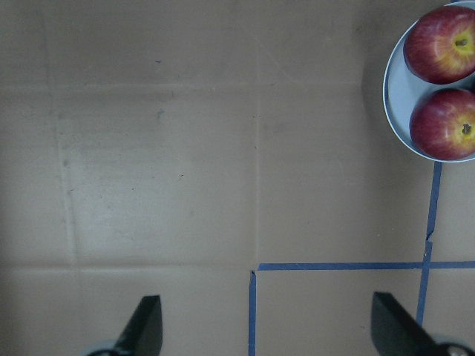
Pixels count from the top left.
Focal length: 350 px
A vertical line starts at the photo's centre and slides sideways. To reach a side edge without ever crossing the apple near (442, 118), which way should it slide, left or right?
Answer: Left.
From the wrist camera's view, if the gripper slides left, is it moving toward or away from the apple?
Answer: Away from.
